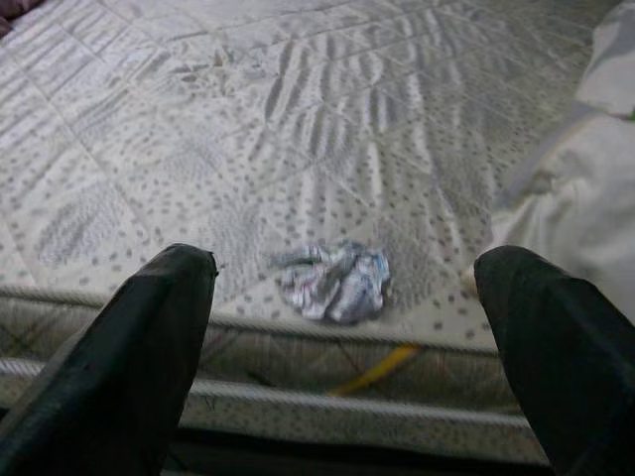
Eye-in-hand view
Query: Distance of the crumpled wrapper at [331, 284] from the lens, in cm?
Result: 32.9 cm
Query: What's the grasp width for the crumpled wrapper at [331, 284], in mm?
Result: 95 mm
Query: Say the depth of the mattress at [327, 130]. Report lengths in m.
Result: 0.510 m
